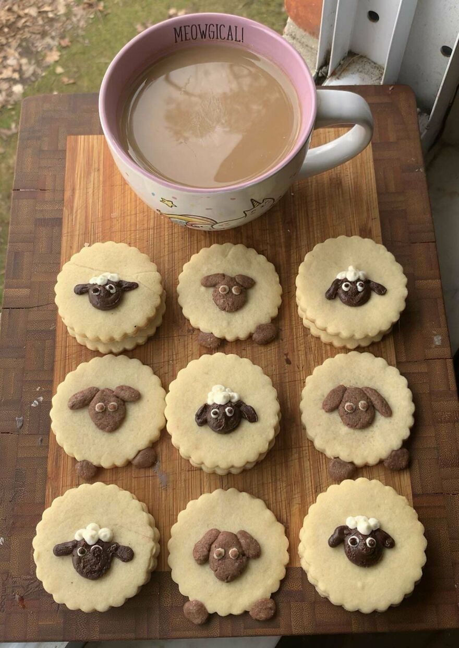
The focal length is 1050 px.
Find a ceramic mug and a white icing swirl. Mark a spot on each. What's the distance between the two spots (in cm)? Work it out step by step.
Ceramic mug: at (270, 180), depth: about 51.7 cm
White icing swirl: at (94, 532), depth: about 52.1 cm
Offset across the image: about 19.4 cm
Depth offset = 52.1 - 51.7 = 0.4 cm
Straight-line distance = sqrt(offset across the image^2 + depth offset^2) = sqrt(19.4^2 + 0.4^2) = 19.4 cm
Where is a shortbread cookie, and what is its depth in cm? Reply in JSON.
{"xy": [362, 546], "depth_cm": 51.4}
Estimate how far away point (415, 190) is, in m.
0.60
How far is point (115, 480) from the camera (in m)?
0.55
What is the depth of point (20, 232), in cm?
59.5
